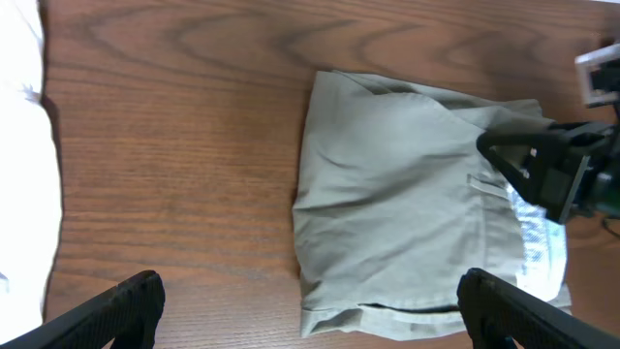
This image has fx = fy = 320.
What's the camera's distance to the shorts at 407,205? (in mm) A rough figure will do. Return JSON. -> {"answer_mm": 309}
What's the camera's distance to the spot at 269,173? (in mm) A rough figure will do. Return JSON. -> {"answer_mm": 320}
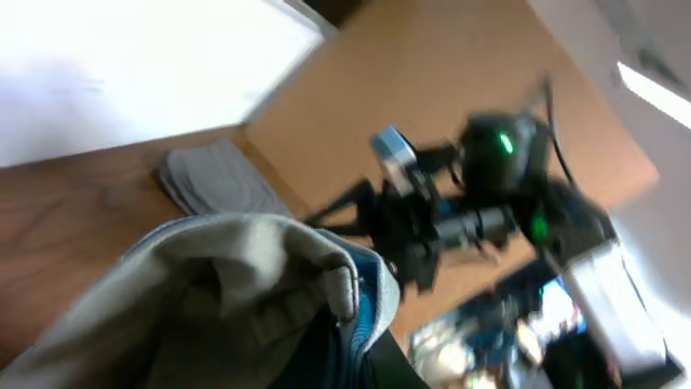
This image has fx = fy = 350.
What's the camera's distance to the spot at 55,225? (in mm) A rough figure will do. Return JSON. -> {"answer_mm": 448}
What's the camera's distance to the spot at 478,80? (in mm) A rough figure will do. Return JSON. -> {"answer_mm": 877}
